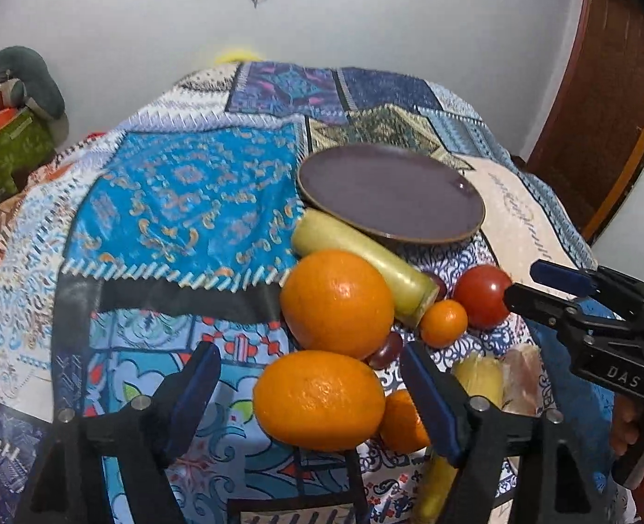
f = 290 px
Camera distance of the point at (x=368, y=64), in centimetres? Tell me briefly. In camera coordinates, the point at (x=368, y=64) has a depth of 112.8 centimetres.
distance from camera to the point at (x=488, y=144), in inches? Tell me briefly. Seen from the camera, the point at (x=488, y=144) lies at a depth of 18.2 inches.
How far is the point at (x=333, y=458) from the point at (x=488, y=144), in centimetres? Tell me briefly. The distance separating the point at (x=333, y=458) and the point at (x=488, y=144) is roughly 57.6 centimetres.
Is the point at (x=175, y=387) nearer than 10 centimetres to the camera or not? yep
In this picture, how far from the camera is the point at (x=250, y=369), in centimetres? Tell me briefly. The depth of the point at (x=250, y=369) is 15.6 centimetres.
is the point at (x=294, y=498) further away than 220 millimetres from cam nope
